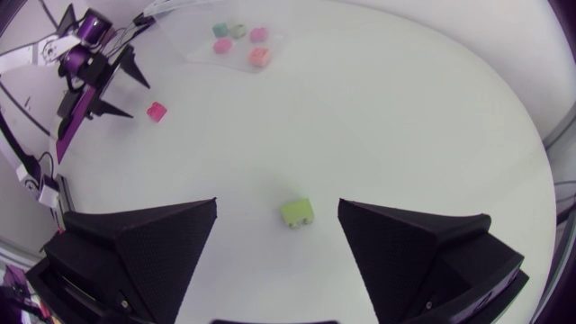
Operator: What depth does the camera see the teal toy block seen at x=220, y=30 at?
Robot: 29.4 cm
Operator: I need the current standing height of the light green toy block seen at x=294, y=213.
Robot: 3.3 cm
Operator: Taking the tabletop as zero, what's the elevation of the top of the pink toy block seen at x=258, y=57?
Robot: 2.6 cm
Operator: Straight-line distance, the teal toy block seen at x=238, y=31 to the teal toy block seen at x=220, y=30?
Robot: 3.7 cm
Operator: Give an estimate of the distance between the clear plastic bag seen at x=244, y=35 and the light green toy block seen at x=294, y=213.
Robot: 28.8 cm
